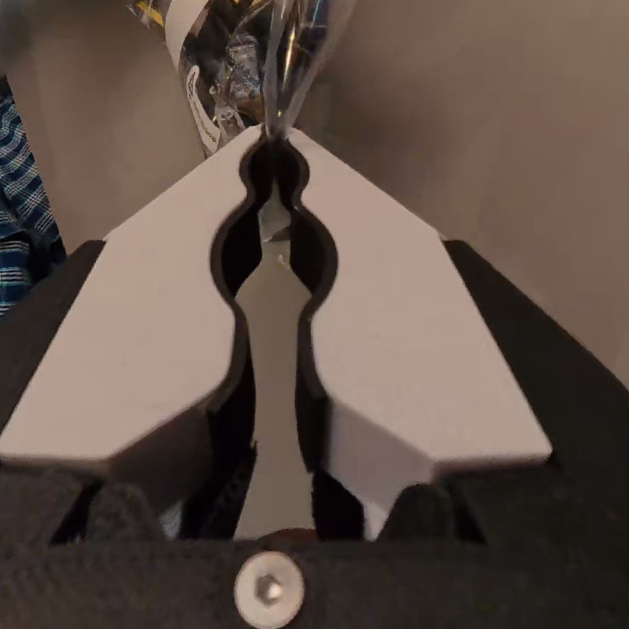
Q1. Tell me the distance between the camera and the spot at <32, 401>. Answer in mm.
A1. 71 millimetres

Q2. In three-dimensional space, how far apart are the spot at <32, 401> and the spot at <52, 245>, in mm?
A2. 378 millimetres

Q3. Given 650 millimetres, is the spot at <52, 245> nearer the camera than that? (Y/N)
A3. Y

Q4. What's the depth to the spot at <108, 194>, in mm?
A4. 329 millimetres

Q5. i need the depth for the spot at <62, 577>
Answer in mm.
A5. 55 millimetres

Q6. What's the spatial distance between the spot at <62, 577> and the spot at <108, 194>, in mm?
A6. 307 millimetres

